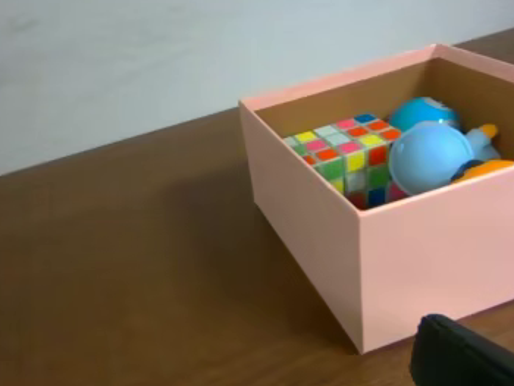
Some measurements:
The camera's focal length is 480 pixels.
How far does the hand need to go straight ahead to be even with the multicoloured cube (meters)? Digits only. 0.275
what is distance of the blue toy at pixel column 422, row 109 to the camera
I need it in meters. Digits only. 0.389
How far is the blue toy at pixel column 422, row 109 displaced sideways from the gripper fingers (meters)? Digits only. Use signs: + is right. +0.190
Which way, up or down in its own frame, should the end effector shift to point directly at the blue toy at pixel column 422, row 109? down
